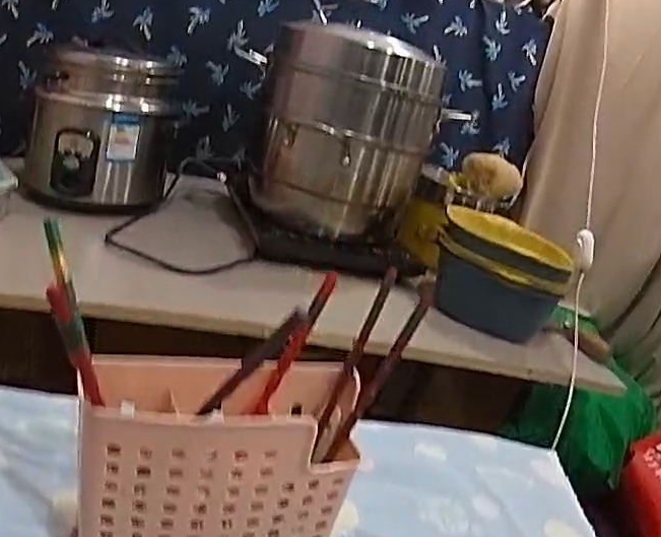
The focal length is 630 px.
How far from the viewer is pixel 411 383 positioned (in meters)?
0.978

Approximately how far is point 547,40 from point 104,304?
43.68 inches

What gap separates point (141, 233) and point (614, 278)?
1.041 meters

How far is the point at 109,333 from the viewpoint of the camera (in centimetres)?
78.8

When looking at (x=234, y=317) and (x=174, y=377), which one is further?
(x=234, y=317)

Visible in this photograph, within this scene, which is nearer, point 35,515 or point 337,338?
point 35,515

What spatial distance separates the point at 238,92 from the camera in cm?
122.7

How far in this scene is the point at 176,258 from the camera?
864 millimetres

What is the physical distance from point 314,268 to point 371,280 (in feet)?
0.318

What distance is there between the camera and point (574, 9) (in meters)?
1.115

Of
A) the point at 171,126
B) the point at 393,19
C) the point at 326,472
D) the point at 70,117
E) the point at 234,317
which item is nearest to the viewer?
the point at 326,472

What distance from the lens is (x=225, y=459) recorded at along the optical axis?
34.9cm

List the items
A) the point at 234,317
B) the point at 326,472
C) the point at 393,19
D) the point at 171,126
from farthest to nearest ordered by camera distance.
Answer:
the point at 393,19 → the point at 171,126 → the point at 234,317 → the point at 326,472

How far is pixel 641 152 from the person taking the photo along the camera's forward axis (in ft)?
4.036

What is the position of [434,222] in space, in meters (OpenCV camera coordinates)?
(0.190, -0.087, 1.138)

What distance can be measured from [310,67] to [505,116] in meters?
0.534

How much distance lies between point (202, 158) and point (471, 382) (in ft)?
2.312

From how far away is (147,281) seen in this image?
2.510 ft

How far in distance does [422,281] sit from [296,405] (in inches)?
26.92

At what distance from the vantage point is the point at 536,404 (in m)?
1.057

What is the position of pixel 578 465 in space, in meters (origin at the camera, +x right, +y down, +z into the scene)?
(0.471, 0.336, 1.056)

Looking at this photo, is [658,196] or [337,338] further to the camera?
[658,196]

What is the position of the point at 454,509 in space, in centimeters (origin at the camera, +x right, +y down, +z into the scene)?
(12.1, 21.7, 54.6)
